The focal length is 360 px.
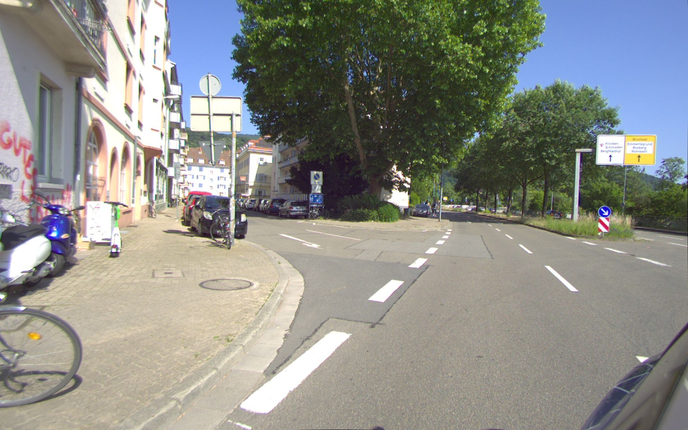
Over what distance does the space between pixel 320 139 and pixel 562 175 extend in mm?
27901

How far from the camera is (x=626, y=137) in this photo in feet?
90.8

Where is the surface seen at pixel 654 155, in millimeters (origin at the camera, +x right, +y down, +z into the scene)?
(24116, -4088, 27244)

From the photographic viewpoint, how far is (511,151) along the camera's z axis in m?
34.1

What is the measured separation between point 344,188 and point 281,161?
32.5 meters

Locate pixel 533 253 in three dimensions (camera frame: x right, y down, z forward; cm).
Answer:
(625, 132, 1149)

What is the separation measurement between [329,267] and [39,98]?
6.41 metres

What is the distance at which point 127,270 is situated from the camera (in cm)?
644

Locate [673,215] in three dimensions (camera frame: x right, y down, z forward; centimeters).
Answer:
(3721, 46, 3958)

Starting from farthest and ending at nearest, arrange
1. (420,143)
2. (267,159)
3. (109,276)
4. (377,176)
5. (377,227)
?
(267,159) > (377,176) > (420,143) > (377,227) > (109,276)

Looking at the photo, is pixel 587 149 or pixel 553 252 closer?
pixel 553 252

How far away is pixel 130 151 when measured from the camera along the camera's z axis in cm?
1590

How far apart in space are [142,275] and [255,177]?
237 feet

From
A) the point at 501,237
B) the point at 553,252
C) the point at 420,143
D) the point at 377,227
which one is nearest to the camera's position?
the point at 553,252

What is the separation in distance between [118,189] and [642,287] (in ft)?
52.6

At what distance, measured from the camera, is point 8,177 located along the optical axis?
5.58 m

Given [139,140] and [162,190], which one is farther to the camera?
[162,190]

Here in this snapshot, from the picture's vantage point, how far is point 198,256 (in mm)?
8345

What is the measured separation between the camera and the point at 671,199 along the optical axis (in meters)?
40.3

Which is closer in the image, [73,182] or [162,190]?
[73,182]

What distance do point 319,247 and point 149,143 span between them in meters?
13.6

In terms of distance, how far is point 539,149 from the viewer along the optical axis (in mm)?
31080

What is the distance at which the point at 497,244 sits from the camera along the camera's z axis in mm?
13903
